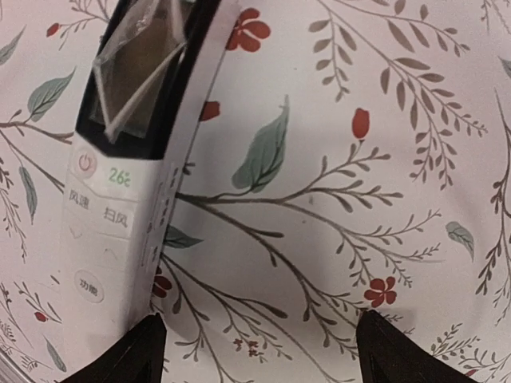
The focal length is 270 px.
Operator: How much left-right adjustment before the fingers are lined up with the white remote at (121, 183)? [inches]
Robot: left: 1.4 inches
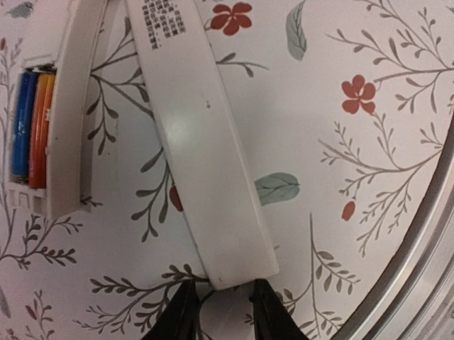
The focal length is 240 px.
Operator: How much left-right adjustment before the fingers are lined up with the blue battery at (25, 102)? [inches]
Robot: left: 3.1 inches
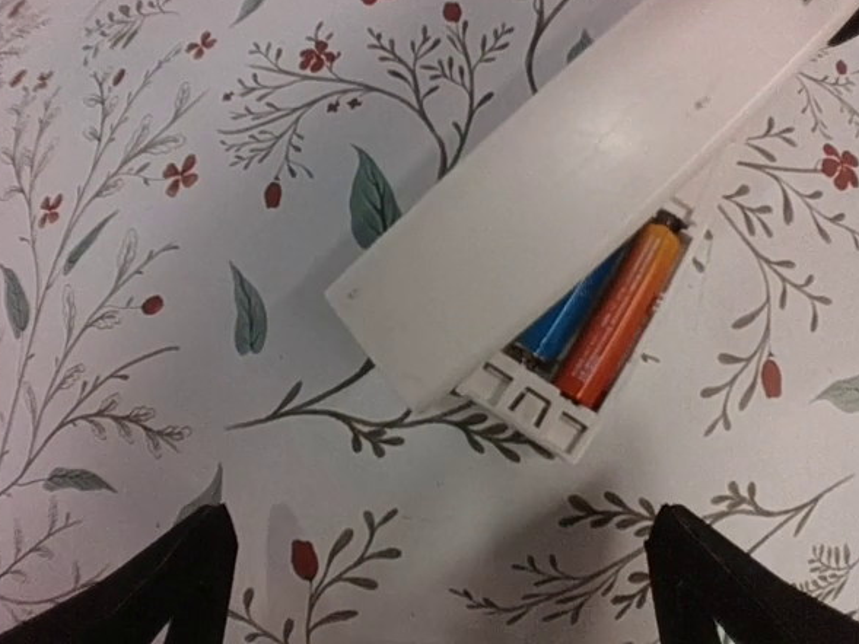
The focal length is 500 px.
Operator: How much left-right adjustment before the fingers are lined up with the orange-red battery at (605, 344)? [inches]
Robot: right: 1.3 inches
